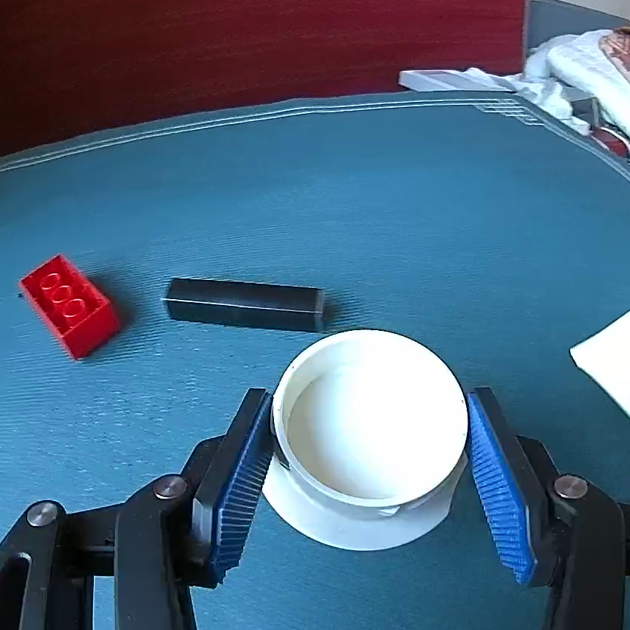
Question: Which way must the red toy brick @ (x=71, y=304) move to reach the long black box @ (x=246, y=304), left or right?
Answer: right

Question: Fingers open to 12 millimeters. Is the long black box @ (x=246, y=304) too wide for them? True or false?
Answer: true

Question: Toward which side of the frame must the white cup @ (x=370, y=430) be moved to get to the red toy brick @ (x=71, y=304)? Say left or right.
Answer: left

Question: From where the camera sits, is the white cup @ (x=370, y=430) closer or farther than the red toy brick @ (x=71, y=304)?
Answer: closer

